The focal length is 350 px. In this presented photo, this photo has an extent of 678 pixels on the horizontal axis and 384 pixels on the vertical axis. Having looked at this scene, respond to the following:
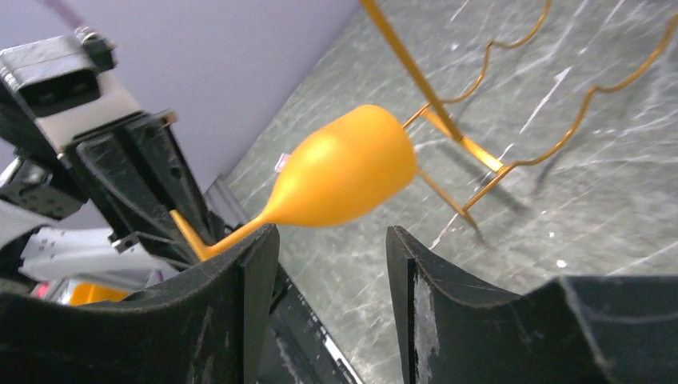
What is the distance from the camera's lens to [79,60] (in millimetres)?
205

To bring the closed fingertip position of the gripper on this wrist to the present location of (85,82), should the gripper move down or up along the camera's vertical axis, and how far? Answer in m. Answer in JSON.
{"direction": "up", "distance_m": 0.085}

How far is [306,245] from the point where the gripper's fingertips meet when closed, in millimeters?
384

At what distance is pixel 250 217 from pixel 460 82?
423 mm

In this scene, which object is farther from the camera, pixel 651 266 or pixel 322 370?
pixel 322 370

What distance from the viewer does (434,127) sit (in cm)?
48.1

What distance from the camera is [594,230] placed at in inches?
12.31

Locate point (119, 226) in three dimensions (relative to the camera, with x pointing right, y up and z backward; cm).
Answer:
(-16.9, -2.7, -25.7)

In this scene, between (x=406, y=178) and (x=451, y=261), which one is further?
(x=451, y=261)

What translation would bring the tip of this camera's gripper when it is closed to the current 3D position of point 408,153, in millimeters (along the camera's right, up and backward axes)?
(53, 47, -111)

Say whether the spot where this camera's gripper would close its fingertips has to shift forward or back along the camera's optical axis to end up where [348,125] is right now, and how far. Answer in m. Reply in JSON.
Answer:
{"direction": "forward", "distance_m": 0.112}

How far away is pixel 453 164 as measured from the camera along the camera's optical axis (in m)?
0.43

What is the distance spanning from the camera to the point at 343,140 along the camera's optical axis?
0.819ft

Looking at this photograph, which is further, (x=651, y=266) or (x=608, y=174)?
(x=608, y=174)

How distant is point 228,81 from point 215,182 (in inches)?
8.85

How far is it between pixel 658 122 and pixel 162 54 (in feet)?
2.35

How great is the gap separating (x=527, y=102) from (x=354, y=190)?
290 millimetres

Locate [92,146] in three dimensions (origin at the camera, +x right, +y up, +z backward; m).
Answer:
(-0.162, 0.028, -0.219)

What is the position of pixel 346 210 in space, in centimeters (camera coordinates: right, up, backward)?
(0.1, -1.4, -24.9)

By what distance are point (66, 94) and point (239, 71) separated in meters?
0.53

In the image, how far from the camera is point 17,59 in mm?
196

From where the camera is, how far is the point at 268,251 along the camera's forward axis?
5.27 inches

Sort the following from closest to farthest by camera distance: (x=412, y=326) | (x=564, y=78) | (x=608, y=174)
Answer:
1. (x=412, y=326)
2. (x=608, y=174)
3. (x=564, y=78)

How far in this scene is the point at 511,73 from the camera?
44.6 cm

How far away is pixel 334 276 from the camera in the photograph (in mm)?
465

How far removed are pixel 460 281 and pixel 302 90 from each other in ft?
2.33

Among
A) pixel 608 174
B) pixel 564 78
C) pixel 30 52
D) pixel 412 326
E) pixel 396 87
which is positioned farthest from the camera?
pixel 396 87
